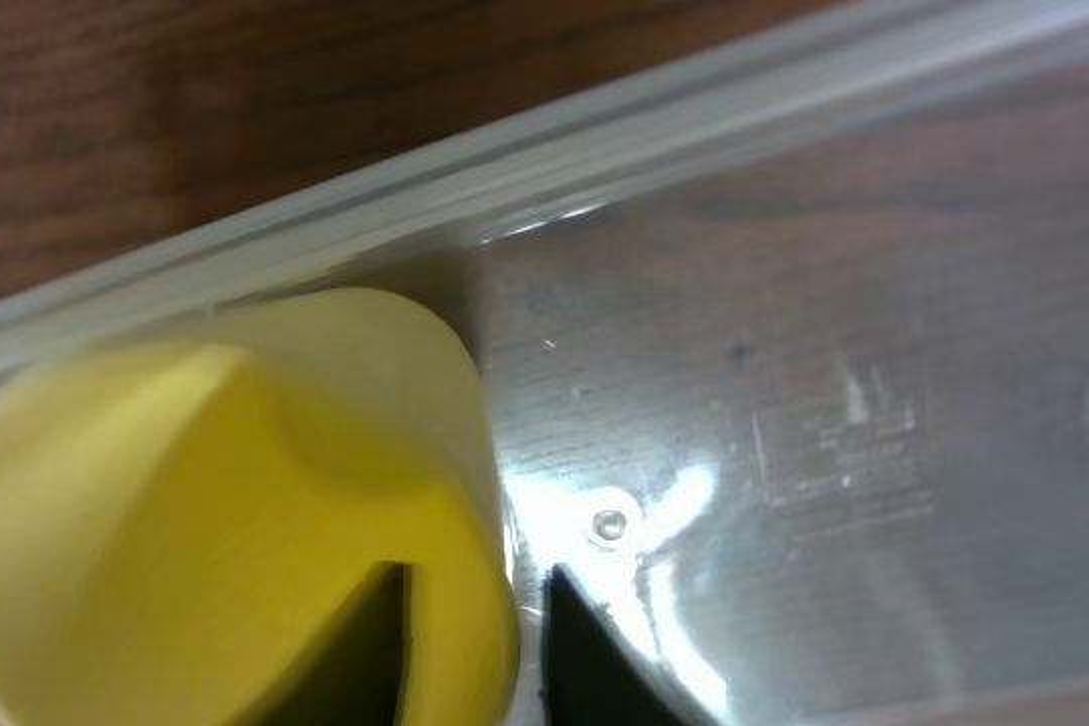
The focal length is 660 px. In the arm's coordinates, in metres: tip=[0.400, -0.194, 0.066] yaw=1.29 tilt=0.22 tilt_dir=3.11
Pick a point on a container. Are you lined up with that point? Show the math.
Container: pixel (753, 259)
Going straight down, the gripper lands at: (476, 435)
Gap right in the picture: about 0.063 m
Gap up in the picture: about 0.044 m
Picture right, in the arm's axes = (cos(yaw), sin(yaw)) = (cos(1.29), sin(1.29)) = (0.277, 0.961)
Picture up, in the arm's axes = (-sin(yaw), cos(yaw)) = (-0.961, 0.277)
Move = gap right * picture right + gap up * picture up = 0.063 * (0.277, 0.961) + 0.044 * (-0.961, 0.277) = (-0.025, 0.073) m
Goal = tip + move = (0.400, -0.194) + (-0.025, 0.073) = (0.375, -0.121) m
Distance to move = sqrt((-0.025)^2 + 0.073^2) = 0.077 m
Lined up (within 0.02 m)? 0.077 >= 0.02, so no
